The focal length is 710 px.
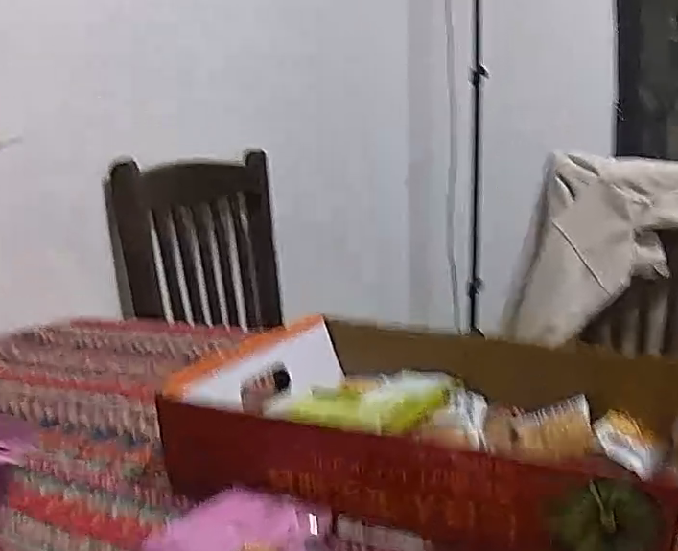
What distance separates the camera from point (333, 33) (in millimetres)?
1684

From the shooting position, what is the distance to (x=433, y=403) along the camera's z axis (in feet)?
1.749

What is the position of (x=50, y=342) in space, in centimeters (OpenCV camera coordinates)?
(-37.6, 7.1, 87.7)

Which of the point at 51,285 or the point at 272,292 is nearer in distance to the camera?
the point at 51,285

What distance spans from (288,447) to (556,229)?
3.384ft

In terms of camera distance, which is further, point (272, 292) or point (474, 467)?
point (272, 292)

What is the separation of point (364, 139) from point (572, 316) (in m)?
0.815

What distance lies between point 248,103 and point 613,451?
44.15 inches

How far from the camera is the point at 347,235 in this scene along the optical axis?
1.812 m

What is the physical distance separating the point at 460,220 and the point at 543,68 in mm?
515

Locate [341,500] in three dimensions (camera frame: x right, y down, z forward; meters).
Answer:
(0.001, 0.128, 0.392)

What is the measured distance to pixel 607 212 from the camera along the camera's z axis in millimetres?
1270

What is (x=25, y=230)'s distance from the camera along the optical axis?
0.945m

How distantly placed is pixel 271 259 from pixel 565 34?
3.628 ft

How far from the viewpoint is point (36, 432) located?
0.575 m

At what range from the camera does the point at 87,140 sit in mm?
1042

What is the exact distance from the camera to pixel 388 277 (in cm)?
204.3

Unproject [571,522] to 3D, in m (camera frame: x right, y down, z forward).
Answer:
(0.117, 0.121, 0.328)

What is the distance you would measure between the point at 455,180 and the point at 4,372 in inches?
61.18

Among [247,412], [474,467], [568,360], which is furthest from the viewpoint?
[568,360]

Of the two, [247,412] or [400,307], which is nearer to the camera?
[247,412]

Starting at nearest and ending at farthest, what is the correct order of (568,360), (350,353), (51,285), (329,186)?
(568,360)
(350,353)
(51,285)
(329,186)

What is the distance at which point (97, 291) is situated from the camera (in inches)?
42.28
